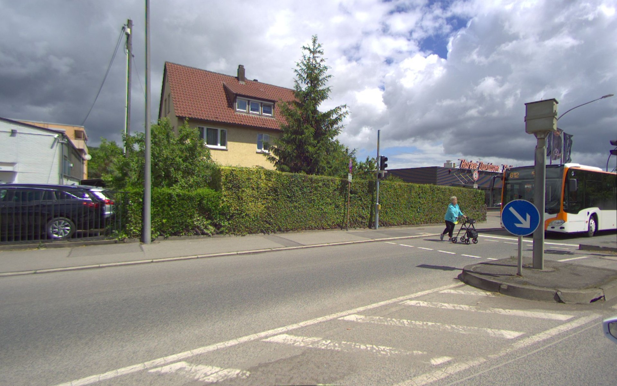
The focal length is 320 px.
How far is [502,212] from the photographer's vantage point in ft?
18.3

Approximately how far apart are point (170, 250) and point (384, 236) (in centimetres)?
714

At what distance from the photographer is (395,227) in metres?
14.0

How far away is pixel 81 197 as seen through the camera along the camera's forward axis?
838 centimetres

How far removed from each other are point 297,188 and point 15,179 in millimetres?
23506

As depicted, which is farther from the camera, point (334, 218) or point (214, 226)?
point (334, 218)

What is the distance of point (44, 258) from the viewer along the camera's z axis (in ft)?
22.2

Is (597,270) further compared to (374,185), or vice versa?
(374,185)

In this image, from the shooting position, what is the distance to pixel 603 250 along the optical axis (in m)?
8.90

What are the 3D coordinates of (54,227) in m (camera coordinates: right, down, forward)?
(-6.93, 0.83, 8.56)

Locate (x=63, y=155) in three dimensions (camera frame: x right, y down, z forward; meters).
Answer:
(-20.27, -3.13, 25.91)

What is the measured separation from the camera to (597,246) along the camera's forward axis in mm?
9217

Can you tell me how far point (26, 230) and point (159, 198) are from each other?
330 centimetres

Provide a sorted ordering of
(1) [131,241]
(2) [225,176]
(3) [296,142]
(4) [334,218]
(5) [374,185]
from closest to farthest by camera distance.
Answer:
1. (1) [131,241]
2. (2) [225,176]
3. (4) [334,218]
4. (5) [374,185]
5. (3) [296,142]

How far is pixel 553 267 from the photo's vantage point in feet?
19.6

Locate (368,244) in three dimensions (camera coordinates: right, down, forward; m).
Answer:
(1.78, 1.47, 9.79)

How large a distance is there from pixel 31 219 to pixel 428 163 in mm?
29751

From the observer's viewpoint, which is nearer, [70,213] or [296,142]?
[70,213]

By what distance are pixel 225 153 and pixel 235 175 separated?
13.8 m

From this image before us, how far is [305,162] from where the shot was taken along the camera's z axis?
16106 millimetres

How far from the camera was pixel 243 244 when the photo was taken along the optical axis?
352 inches

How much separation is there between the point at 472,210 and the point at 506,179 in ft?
16.7

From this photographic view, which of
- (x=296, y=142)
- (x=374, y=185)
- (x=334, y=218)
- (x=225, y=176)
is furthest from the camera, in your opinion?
(x=296, y=142)
